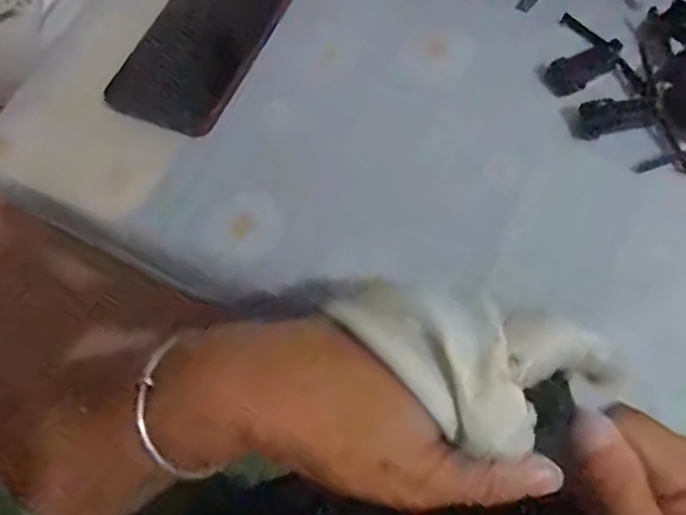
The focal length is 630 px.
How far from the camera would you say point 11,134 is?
42.5 cm

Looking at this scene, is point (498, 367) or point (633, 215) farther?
point (633, 215)

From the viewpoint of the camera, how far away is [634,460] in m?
0.234

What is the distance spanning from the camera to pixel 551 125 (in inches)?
14.92

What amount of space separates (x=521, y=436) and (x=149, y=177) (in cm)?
27.5

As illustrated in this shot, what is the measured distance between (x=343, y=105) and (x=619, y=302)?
7.97 inches

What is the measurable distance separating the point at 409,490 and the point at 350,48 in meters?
0.288

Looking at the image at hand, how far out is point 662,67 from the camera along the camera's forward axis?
369 mm

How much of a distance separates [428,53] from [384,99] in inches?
1.77

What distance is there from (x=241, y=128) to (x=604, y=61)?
0.233m

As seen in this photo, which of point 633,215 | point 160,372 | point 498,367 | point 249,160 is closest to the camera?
point 498,367

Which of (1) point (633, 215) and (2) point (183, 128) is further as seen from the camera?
(2) point (183, 128)

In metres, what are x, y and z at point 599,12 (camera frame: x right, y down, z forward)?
(0.171, -0.163, 0.405)

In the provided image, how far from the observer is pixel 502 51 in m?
0.403

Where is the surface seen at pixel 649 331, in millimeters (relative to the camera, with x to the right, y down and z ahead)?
(164, 39, 321)

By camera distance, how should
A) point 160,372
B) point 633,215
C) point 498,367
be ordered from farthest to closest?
1. point 633,215
2. point 160,372
3. point 498,367

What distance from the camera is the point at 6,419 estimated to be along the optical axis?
0.262m

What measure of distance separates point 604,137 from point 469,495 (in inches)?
9.53

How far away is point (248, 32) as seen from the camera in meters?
0.423

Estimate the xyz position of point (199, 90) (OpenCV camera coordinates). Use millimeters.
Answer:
(-91, -108, 413)

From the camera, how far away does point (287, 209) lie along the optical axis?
0.379m

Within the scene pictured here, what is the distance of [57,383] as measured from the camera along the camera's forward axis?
275 millimetres

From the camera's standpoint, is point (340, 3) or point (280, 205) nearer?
point (280, 205)
